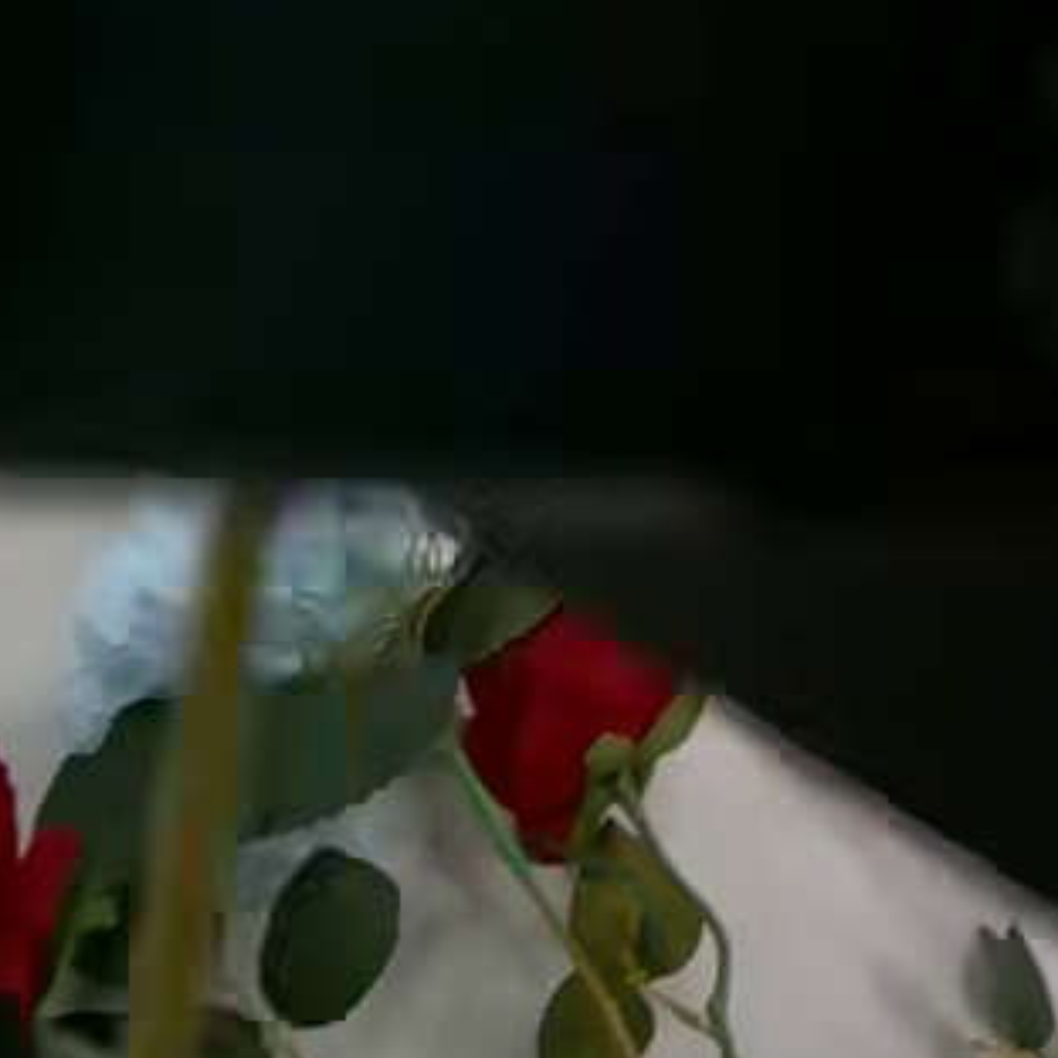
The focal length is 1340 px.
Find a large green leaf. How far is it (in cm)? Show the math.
Pixel: (327, 937)
Opposite edges: (273, 916), (383, 970)
Size in the image = sqrt((383 - 273)^2 + (970 - 916)^2) = 123 px
Physical size ≈ 3.1 cm
Distance from the camera = focal length * physical size / size in the image = 1340 * 3.1 / 123 = 33.8 cm
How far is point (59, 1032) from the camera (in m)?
0.306
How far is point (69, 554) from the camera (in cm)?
40.9
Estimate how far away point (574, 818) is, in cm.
43.6
